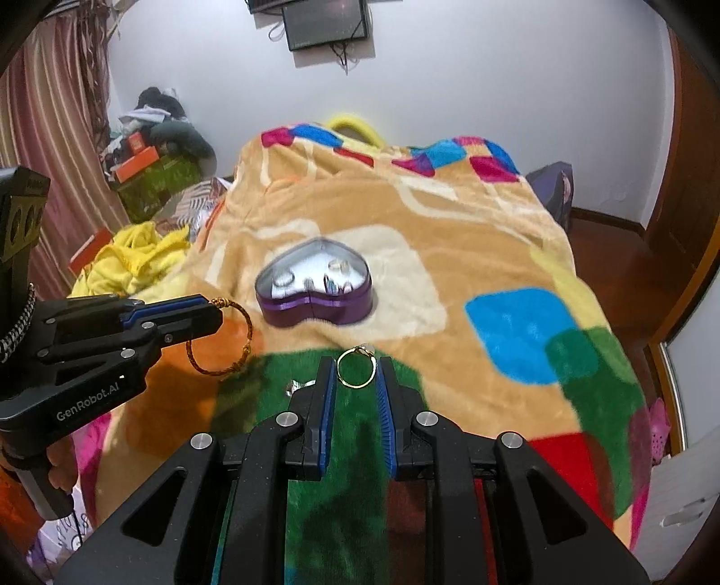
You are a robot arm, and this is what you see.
What distance is the spot at pixel x=352, y=416 from the camera at?
[A] 9.1 centimeters [B] 16.6 centimeters
-> B
Find the depth of the spot at pixel x=478, y=121.
[A] 110.0 centimeters [B] 180.9 centimeters
-> A
Depth-wise, how much farther is the spot at pixel x=135, y=149 than the spot at pixel x=316, y=363?
[A] 83.7 centimeters [B] 33.9 centimeters [C] 131.5 centimeters [D] 53.2 centimeters
-> A
Checking: how far is the spot at pixel x=475, y=265 from my camera right now?
[A] 40.8 centimeters [B] 25.6 centimeters [C] 103.8 centimeters [D] 65.1 centimeters
-> B
Quick one: depth of the spot at pixel x=215, y=195?
[A] 94.5 centimeters [B] 272.3 centimeters [C] 160.4 centimeters [D] 55.6 centimeters
-> A
